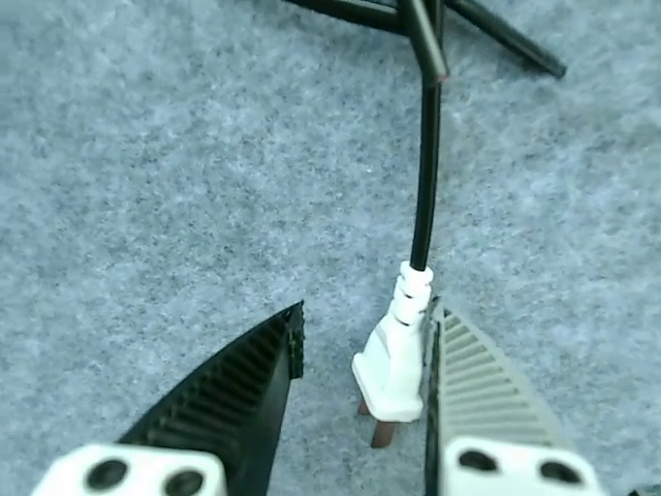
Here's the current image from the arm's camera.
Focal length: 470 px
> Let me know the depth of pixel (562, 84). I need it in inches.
4.2 inches.
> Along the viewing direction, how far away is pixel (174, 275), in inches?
5.2 inches.
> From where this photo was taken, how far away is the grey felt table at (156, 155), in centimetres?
11.9 centimetres.
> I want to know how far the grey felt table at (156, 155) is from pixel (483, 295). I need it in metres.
0.094 metres.
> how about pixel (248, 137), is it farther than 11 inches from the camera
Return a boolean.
False
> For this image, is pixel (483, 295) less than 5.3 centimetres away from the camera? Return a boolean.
False
